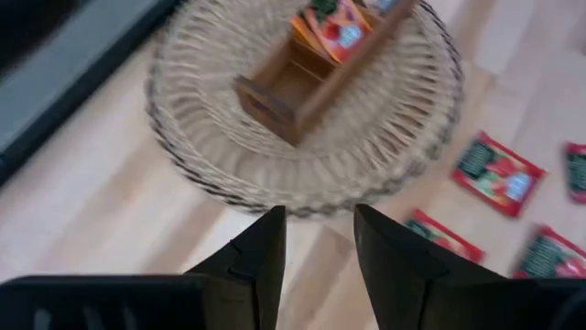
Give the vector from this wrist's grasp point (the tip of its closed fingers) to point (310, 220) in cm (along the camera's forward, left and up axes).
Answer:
(19.1, -0.6, -3.4)

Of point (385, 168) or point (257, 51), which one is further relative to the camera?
point (257, 51)

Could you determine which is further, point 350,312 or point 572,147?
point 572,147

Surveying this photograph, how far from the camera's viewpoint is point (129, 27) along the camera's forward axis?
0.372m

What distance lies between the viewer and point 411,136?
32.3 centimetres

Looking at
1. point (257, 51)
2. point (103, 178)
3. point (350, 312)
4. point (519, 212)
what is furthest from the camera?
point (257, 51)

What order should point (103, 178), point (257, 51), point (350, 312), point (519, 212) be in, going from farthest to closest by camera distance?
1. point (257, 51)
2. point (103, 178)
3. point (519, 212)
4. point (350, 312)

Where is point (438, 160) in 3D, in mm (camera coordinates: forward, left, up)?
(315, -153, 7)

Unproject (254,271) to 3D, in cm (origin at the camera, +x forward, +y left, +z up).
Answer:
(6.1, 0.8, -2.2)

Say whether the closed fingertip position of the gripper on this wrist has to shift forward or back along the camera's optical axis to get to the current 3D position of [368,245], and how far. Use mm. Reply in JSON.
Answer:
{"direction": "back", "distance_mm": 20}

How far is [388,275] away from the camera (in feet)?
0.251

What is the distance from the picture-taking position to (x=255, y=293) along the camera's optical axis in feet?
0.200

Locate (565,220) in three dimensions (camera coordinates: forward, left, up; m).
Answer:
(0.290, -0.267, -0.052)

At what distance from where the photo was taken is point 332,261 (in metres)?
0.287

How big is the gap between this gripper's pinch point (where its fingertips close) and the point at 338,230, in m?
0.195

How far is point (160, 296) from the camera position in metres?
0.035

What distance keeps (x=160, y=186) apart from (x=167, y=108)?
9.3cm

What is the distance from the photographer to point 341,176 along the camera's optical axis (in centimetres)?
31.1

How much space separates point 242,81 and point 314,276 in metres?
0.197

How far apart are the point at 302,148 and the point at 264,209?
0.256 ft

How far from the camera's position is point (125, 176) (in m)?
0.324

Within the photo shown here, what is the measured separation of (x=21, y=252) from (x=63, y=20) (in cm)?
29.4

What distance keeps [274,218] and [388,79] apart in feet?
1.000

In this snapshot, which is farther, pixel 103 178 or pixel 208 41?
pixel 208 41

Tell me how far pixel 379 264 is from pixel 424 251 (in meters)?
0.017

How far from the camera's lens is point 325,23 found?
306mm

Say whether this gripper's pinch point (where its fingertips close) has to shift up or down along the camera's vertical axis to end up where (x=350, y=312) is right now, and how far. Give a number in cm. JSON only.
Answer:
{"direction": "down", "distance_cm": 11.4}
